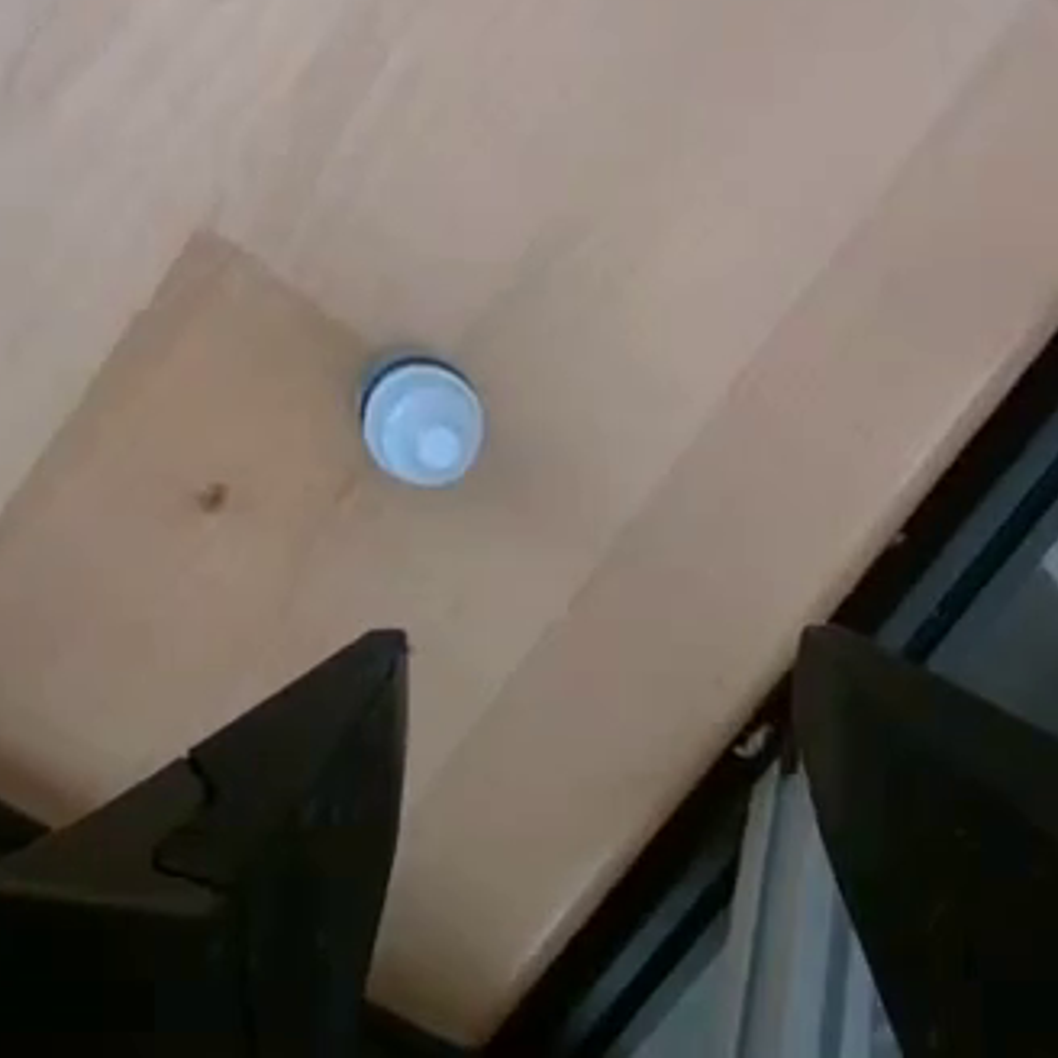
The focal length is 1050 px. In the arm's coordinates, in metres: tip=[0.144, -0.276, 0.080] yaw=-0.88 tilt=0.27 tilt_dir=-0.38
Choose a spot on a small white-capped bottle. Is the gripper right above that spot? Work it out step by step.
Small white-capped bottle: pixel (424, 427)
Going straight down, the gripper lands at: (416, 489)
Gap right in the image: about -0.005 m
Gap up in the image: about 0.017 m
Image right, in the arm's axes = (cos(yaw), sin(yaw)) = (cos(-0.88), sin(-0.88)) = (0.637, -0.771)
Image up, in the arm's axes = (-sin(yaw), cos(yaw)) = (0.771, 0.637)
Move = gap right * image right + gap up * image up = -0.005 * (0.637, -0.771) + 0.017 * (0.771, 0.637) = (0.010, 0.015) m
Target = tip + move = (0.144, -0.276) + (0.010, 0.015) = (0.154, -0.261) m
Distance to move = sqrt(0.010^2 + 0.015^2) = 0.018 m
Lined up (within 0.02 m)? 0.018 < 0.02, so yes
